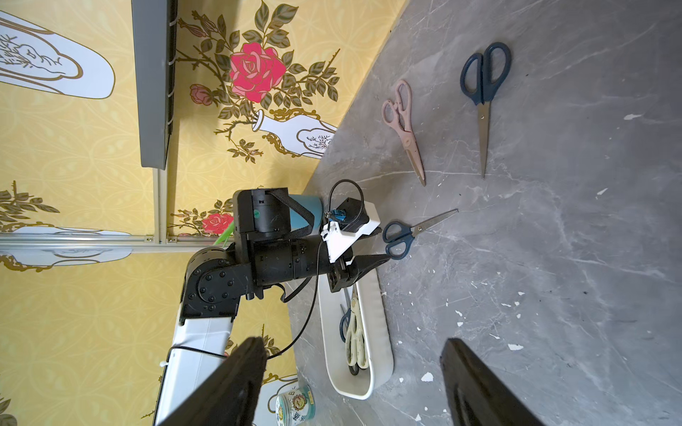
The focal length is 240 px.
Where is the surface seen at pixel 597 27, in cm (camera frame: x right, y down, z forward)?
(26.0, -18.3, 25.0)

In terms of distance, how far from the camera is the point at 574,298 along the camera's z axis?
9.86 inches

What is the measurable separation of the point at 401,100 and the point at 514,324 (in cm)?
39.1

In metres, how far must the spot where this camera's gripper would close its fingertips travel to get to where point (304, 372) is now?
0.76

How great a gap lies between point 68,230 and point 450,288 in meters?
0.97

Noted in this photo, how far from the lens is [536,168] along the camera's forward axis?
28.5 centimetres

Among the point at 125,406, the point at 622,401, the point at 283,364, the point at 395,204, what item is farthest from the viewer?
the point at 283,364

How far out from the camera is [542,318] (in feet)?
0.89

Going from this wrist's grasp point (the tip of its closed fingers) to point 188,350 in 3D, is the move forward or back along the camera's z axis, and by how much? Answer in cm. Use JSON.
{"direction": "forward", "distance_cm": 17.7}

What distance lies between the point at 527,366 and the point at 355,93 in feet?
1.92

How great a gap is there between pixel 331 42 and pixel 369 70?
0.10 meters

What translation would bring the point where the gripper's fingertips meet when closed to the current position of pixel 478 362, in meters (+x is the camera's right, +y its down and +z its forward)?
(0.042, -0.005, -0.016)

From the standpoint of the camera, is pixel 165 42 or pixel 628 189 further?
pixel 165 42

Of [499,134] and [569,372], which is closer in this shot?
[569,372]

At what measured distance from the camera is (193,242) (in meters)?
0.85

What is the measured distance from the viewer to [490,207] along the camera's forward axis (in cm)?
32.5

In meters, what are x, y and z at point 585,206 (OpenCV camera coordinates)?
(0.246, -0.008, 0.248)

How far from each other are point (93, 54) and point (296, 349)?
815 mm

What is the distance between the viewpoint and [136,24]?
303mm

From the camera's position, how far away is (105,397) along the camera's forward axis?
0.61 metres

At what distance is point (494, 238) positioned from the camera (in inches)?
12.47

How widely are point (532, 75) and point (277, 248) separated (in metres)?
0.38

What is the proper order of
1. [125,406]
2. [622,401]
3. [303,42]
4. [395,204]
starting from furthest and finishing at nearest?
1. [125,406]
2. [303,42]
3. [395,204]
4. [622,401]

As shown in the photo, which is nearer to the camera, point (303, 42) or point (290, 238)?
point (290, 238)

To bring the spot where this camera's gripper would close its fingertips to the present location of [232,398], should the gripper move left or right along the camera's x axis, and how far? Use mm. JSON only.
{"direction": "left", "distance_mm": 36}

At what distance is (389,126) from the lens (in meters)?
0.49

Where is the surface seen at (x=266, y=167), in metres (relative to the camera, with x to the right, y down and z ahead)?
(-0.245, -0.131, 0.718)
